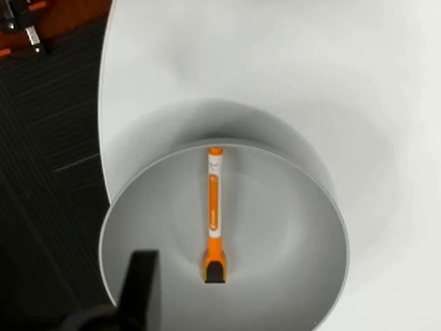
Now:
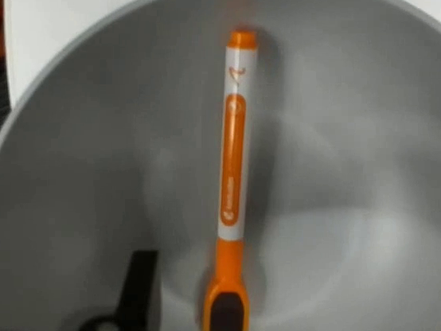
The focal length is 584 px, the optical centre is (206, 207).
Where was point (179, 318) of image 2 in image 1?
[189, 274]
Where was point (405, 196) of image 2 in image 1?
[305, 214]
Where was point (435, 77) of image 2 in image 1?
[303, 173]
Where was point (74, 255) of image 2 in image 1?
[140, 249]
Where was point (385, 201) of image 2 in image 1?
[296, 215]
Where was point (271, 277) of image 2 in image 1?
[239, 252]
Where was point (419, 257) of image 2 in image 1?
[312, 244]
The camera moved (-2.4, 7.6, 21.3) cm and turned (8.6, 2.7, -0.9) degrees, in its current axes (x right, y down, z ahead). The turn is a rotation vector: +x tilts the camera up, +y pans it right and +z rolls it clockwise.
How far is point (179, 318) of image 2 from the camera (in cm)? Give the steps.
In image 1: (189, 274)
Lens distortion: small
Without the rotation = (189, 274) rotated by (-8.6, -2.7, 0.9) degrees = (159, 365)
Disparity in y = 365 - 318 = 47 px
Pixels from centre = 365 - 207 = 158 px
Depth = (focal length × move down - pixels from centre × move ahead) / disparity = (584 × 7.6 - 158 × 21.3) / 47 = (4438.4 - 3365.4) / 47 = 1073 / 47 = 22.8 cm
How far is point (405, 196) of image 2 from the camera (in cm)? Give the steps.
In image 1: (305, 214)
Lens distortion: small
Without the rotation = (305, 214) rotated by (-8.6, -2.7, 0.9) degrees = (277, 304)
Disparity in x = 277 - 405 = -128 px
Pixels from centre = 277 - 206 = 71 px
Depth = (focal length × move right - pixels from centre × move ahead) / disparity = (584 × (-2.4) - 71 × 21.3) / (-128) = (-1401.6 - 1512.3) / (-128) = -2913.9 / (-128) = 22.8 cm
